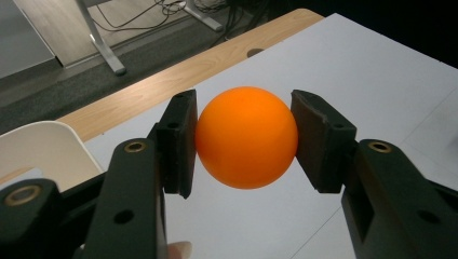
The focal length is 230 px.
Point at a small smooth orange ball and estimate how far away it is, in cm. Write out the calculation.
Position in the image: (245, 127)
Endpoints: (246, 86), (246, 188)
Span in the image = 188 - 86 = 102 px
Actual span ≈ 4.6 cm
Distance = focal length · actual span / span in the image = 230 · 4.6 / 102 = 10.4 cm
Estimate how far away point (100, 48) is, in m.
1.588
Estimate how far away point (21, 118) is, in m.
1.264
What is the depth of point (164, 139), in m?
0.083
